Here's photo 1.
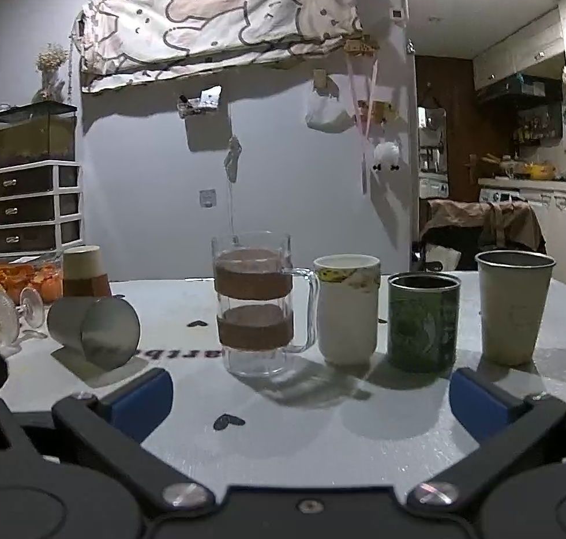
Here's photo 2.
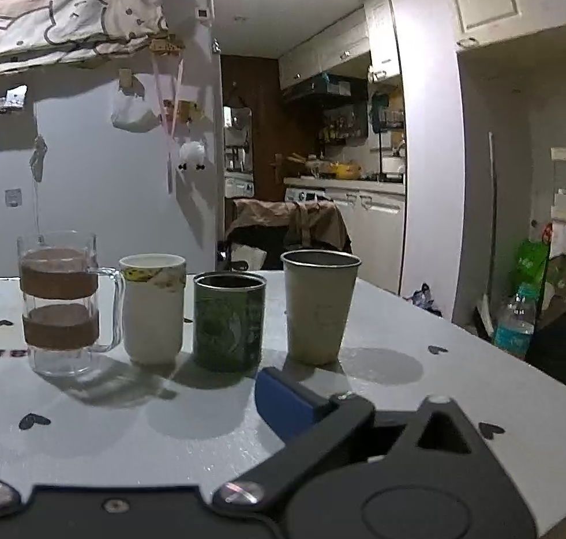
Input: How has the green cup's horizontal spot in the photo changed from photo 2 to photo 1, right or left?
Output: right
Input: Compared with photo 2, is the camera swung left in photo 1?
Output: yes
